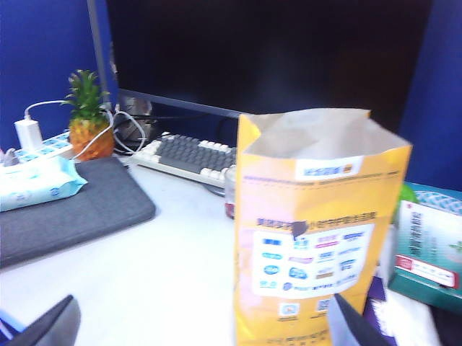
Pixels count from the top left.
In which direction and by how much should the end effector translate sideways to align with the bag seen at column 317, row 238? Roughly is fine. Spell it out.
Right by three inches.
